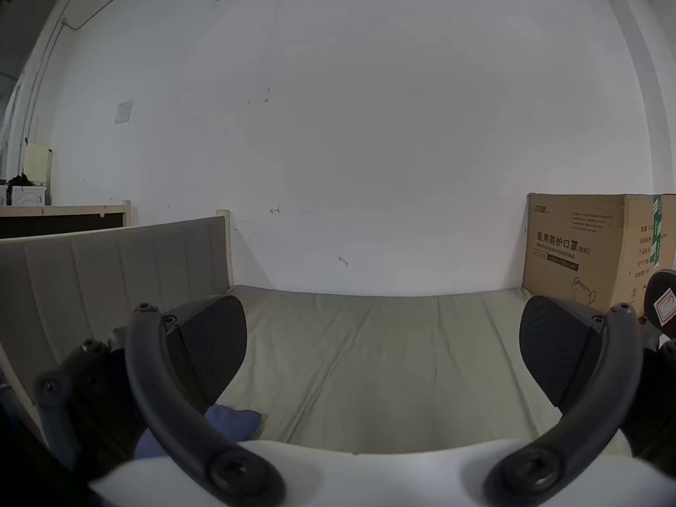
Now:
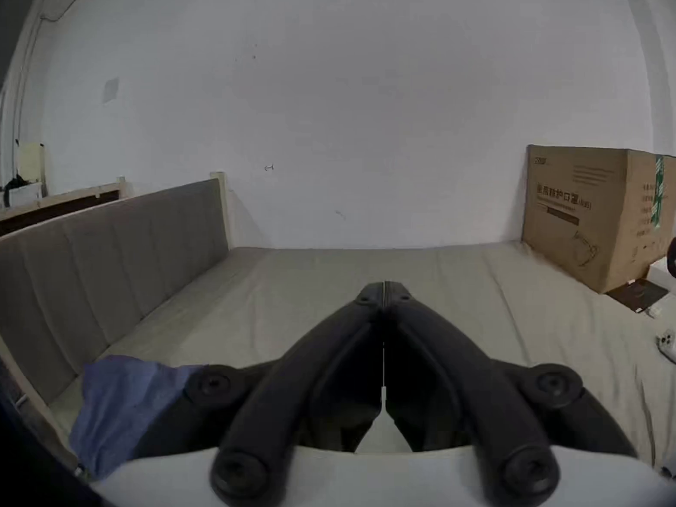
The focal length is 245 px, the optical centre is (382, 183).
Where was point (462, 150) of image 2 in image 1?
[464, 200]
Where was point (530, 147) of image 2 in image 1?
[530, 196]
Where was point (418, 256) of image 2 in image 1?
[418, 304]
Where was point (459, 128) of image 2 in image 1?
[461, 179]
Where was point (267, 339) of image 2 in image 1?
[266, 378]
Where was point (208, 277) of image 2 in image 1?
hidden
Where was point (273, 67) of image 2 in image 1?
[284, 113]
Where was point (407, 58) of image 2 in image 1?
[412, 110]
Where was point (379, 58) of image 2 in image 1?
[386, 109]
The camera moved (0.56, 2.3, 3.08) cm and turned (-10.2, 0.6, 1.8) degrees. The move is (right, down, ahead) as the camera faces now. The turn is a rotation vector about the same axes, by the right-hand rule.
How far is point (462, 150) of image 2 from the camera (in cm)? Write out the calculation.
Match in image 1: (464, 200)
Lens distortion: small
Corrected for the turn = (464, 200) rotated by (10.2, -0.6, -1.8) degrees = (461, 154)
Parallax in y = 154 − 150 = 4 px, too small to triangulate
Estimated depth ≈ 108.3 cm
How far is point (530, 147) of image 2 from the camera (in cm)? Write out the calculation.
Match in image 1: (530, 196)
Lens distortion: too large to triangulate
Estimated depth ≈ 108.6 cm
